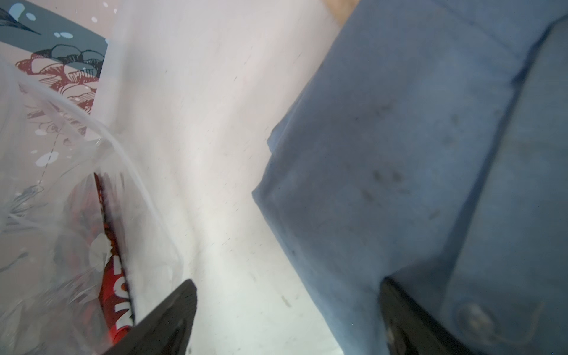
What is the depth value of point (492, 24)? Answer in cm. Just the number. 7.5
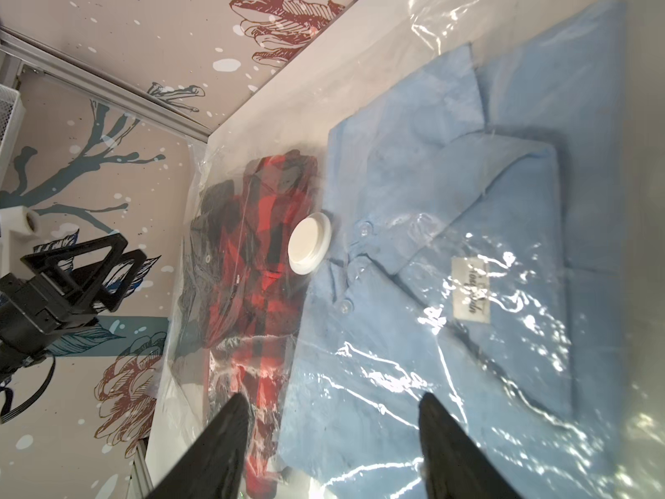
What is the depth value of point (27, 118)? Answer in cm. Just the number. 53.3
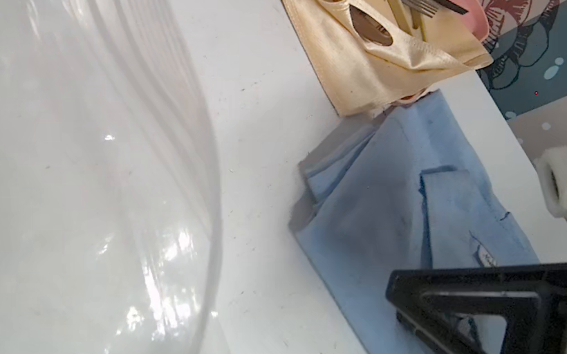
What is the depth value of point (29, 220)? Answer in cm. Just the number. 19.3
